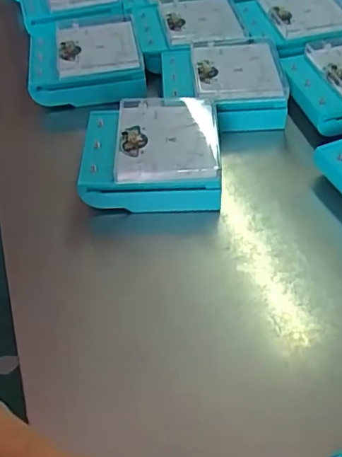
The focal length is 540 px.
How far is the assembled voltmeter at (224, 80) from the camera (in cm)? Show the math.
Edge pixels: (162, 85), (288, 85)
True size ≈ 12.6 cm
Size in the image = 288 - 162 = 126 px
Distance from the camera = focal length × true size / size in the image = 540 × 12.6 / 126 = 54.0 cm
